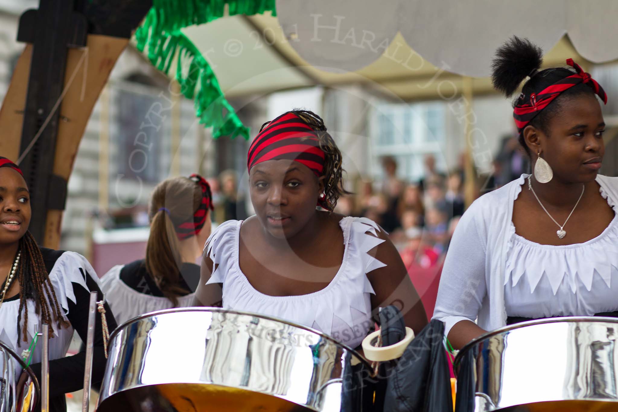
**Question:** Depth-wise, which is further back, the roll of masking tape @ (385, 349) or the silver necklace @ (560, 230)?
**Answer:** The silver necklace is the more distant one.

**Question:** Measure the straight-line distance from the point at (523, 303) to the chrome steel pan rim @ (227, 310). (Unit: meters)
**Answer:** Close to 0.703m.

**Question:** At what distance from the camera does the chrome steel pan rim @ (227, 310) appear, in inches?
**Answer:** I'd say 78.3in.

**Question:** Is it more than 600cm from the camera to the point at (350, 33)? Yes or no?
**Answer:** no

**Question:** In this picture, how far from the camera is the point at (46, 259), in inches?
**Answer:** Around 98.3in.

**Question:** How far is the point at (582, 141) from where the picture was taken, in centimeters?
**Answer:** 224.3cm.

